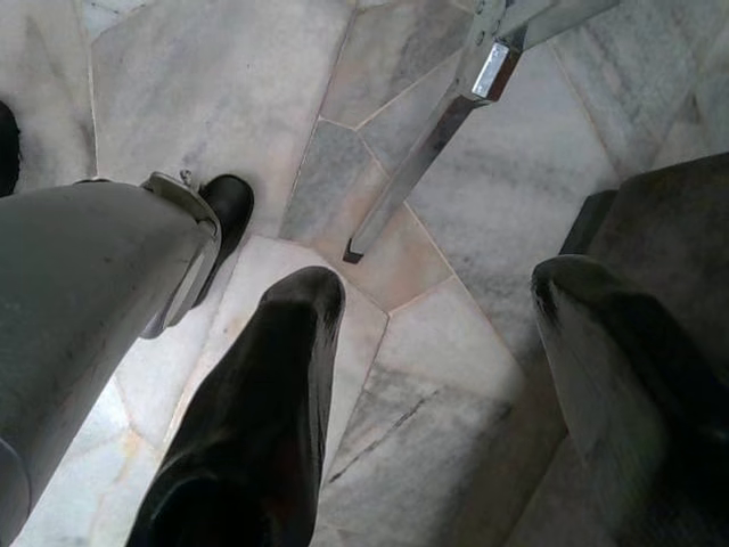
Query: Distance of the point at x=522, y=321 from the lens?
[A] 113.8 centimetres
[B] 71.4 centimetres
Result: B
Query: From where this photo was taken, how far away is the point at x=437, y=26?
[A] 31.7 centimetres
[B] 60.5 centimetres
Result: B
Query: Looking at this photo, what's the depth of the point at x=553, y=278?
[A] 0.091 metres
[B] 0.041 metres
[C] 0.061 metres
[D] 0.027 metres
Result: A
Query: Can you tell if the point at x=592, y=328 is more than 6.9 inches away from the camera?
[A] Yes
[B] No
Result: B
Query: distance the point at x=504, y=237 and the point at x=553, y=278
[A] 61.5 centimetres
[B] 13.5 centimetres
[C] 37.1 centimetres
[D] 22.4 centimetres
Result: A
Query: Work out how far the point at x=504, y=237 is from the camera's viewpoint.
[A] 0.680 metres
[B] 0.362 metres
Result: A
